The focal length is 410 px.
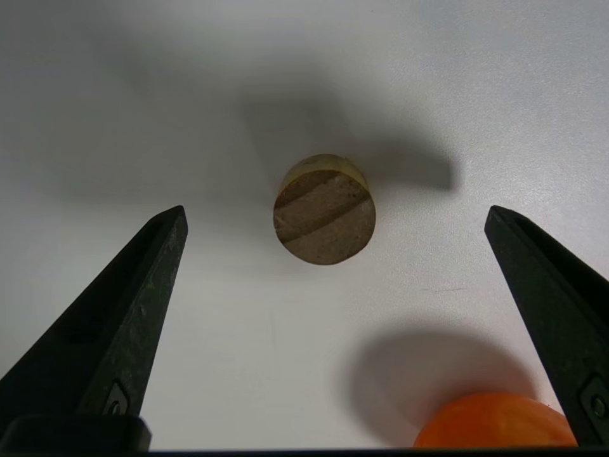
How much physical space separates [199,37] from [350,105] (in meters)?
0.053

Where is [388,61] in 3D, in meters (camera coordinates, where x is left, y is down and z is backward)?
(-0.027, -0.053, -0.130)

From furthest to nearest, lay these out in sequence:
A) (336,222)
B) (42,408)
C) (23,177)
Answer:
1. (23,177)
2. (336,222)
3. (42,408)

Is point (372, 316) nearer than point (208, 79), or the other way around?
point (208, 79)

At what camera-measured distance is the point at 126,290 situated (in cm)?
8.5

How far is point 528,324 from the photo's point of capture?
0.103 meters

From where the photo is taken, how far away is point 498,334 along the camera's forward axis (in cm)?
16.7

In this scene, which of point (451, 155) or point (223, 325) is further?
point (223, 325)

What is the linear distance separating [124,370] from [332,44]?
10.9cm

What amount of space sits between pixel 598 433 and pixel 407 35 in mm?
113

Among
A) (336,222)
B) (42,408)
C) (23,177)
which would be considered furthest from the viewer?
(23,177)

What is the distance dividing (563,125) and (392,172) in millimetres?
57

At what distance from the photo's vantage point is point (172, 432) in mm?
199

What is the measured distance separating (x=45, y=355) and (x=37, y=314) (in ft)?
0.425

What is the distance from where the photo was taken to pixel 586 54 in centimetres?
12.6

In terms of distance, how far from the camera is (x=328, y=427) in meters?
0.192

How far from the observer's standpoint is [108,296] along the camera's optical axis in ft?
0.275

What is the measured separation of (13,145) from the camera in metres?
0.147

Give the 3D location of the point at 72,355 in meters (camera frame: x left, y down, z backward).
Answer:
(0.040, 0.022, -0.070)

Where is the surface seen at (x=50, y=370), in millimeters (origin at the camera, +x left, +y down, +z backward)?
(42, 23, -67)

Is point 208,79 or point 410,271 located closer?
point 208,79

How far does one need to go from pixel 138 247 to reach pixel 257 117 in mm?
63

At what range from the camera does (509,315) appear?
16.3 cm
